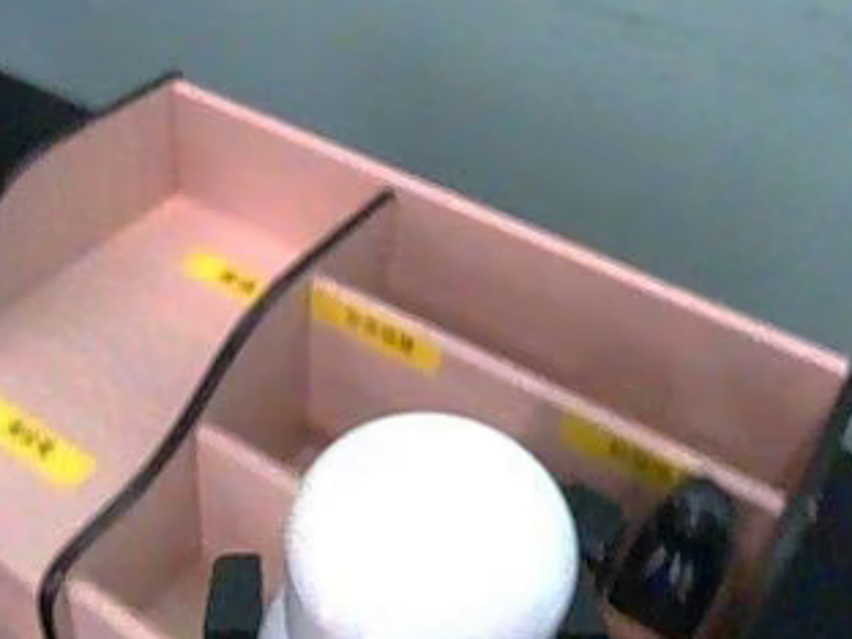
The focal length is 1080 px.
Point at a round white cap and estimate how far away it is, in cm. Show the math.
Position in the image: (427, 539)
Endpoints: (291, 520), (554, 634)
Size in pixels = sqrt((554 - 291)^2 + (634 - 520)^2) = 287 px
True size ≈ 3.2 cm
Distance from the camera = focal length * true size / size in pixels = 1080 * 3.2 / 287 = 12.0 cm
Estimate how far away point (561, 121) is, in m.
0.482
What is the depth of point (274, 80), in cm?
57.2
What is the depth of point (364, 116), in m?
0.547
